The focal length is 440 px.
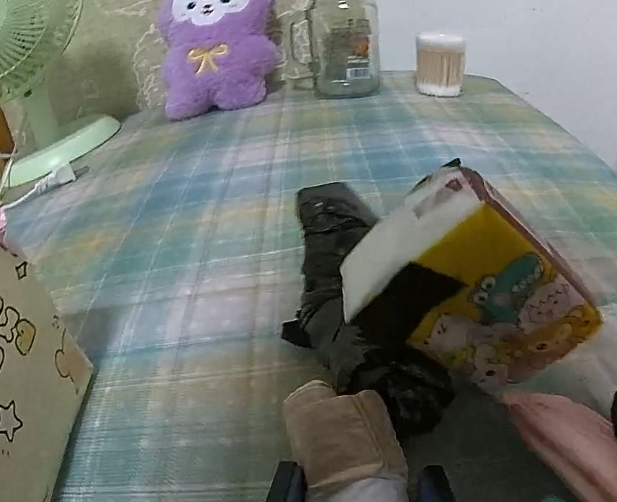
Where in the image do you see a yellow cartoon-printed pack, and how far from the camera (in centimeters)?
(496, 297), 11.1 centimeters

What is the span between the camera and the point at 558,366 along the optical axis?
0.488ft

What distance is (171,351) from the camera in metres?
0.184

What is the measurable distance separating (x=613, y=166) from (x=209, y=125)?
2.118ft

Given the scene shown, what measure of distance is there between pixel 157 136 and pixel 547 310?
0.445m

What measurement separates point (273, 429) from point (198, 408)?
0.105 ft

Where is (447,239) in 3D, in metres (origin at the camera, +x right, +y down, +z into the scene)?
(0.032, -0.003, 0.100)

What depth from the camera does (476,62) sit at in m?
0.564

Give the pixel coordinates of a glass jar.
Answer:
(345, 38)

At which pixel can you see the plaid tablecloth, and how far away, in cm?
[208,232], 26.2 cm

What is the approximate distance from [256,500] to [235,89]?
0.456 meters

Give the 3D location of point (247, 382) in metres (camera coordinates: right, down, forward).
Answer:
(-0.024, 0.049, 0.164)

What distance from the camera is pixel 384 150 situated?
1.102 feet

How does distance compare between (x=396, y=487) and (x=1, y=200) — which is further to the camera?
(x=1, y=200)

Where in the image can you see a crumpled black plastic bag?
(330, 261)

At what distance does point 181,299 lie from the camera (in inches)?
8.37

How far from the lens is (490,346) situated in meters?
0.123

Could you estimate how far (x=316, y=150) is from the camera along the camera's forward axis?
1.152 feet

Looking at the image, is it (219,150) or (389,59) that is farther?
(389,59)

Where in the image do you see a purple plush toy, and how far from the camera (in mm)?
(215, 38), 458 mm

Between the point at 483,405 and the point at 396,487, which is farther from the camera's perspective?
the point at 483,405

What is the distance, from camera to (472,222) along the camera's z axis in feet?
0.318
